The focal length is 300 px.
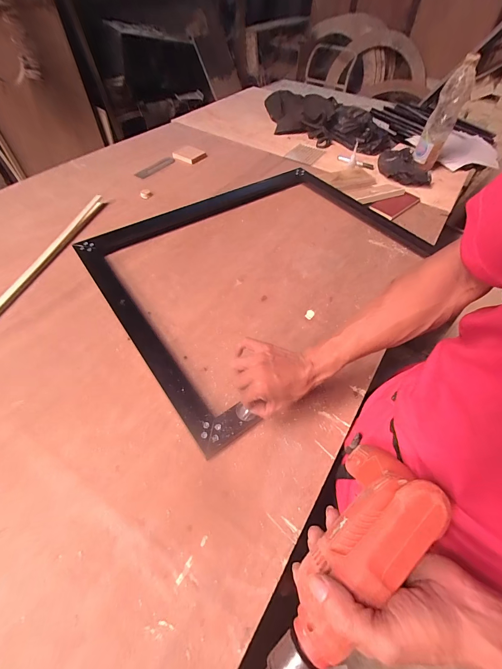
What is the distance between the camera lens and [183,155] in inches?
43.93

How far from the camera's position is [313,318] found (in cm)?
68.5

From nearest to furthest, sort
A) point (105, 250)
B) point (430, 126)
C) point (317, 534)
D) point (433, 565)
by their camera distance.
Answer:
point (433, 565), point (317, 534), point (105, 250), point (430, 126)

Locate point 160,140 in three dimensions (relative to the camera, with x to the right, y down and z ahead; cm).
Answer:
(-34.6, -74.4, 113.6)

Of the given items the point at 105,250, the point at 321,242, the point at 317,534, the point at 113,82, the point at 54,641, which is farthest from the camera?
the point at 113,82

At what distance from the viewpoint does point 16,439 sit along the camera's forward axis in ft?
1.633

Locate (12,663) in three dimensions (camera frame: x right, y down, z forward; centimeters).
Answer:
(-27.6, 38.1, 34.3)

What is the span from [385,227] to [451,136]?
2.233 ft

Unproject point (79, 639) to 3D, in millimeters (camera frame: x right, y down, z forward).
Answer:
(-207, 368, 358)

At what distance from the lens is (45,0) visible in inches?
47.32

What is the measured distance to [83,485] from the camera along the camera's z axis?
460 millimetres

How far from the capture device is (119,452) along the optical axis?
0.492 metres

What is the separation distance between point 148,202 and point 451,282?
876 millimetres

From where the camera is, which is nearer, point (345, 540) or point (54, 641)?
point (345, 540)

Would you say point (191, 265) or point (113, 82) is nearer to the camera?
point (191, 265)

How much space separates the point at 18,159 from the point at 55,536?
1.900 m

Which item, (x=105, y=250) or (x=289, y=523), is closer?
(x=289, y=523)

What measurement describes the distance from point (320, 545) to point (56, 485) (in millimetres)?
409

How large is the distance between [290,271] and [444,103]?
0.789 metres

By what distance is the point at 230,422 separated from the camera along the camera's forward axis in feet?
1.663

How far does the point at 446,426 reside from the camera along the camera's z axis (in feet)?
0.978

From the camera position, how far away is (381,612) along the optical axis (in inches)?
8.95

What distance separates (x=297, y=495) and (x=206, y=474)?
5.78 inches
